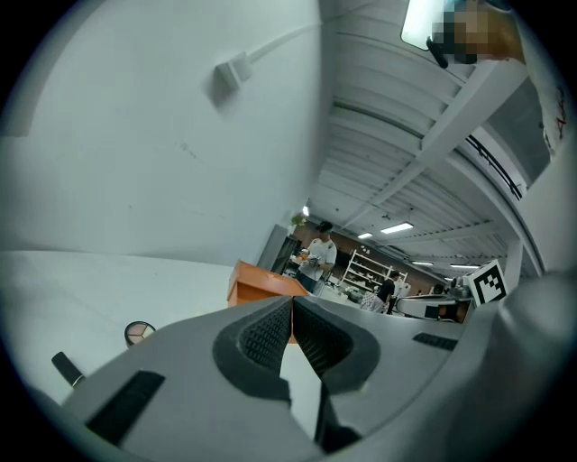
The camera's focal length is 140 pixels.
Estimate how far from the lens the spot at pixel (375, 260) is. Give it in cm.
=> 399.4 centimetres.
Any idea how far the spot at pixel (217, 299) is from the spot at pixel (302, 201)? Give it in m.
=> 1.666 metres.
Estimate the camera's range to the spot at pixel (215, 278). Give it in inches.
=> 15.9 inches.
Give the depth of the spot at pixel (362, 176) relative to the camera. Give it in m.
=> 2.298 metres.
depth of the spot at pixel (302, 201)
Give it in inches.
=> 72.5 inches.
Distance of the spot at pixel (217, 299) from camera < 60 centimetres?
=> Yes.
